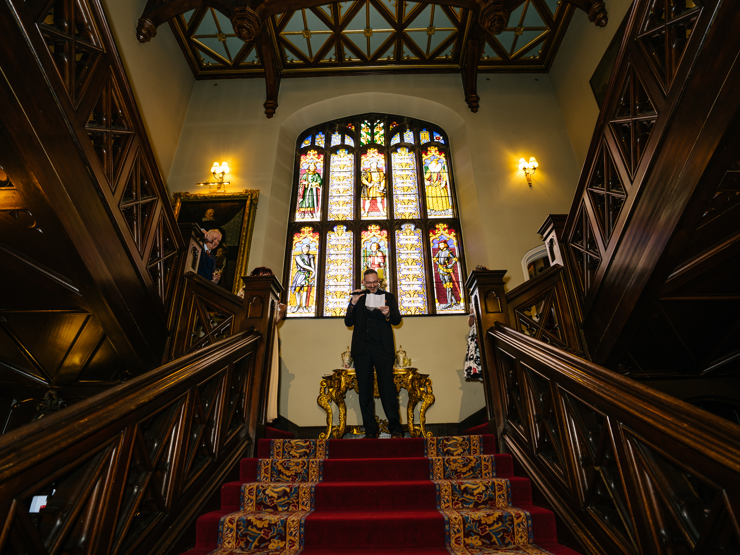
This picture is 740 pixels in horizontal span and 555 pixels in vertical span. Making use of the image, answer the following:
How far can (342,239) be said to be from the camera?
6843 millimetres

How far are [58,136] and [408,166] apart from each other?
5.90m

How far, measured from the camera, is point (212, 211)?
21.5 feet

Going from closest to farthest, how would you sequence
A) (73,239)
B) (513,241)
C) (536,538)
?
(536,538)
(73,239)
(513,241)

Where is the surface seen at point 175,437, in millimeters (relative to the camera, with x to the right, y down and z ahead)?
(-941, 775, 2189)

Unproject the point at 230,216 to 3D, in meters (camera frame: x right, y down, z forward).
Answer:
(-2.01, -0.89, 6.51)

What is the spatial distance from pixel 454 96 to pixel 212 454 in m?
7.10

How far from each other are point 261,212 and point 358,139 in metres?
2.47

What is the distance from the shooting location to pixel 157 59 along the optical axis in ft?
22.3

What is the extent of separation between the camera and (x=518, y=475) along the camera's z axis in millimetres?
2568

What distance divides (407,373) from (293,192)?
3965 mm

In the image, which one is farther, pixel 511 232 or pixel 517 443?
pixel 511 232

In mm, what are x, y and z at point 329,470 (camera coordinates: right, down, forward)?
(-229, 1100, 2564)

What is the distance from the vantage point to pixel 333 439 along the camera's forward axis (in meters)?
2.96

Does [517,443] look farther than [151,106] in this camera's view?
No

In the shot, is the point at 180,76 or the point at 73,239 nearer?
the point at 73,239

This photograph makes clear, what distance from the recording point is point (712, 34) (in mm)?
2005

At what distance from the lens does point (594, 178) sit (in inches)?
123

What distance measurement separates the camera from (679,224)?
2257 millimetres

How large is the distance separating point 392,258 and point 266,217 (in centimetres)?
191

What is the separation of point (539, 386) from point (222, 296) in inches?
102

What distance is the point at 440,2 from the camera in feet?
20.6

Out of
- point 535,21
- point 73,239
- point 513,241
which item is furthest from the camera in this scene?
point 535,21
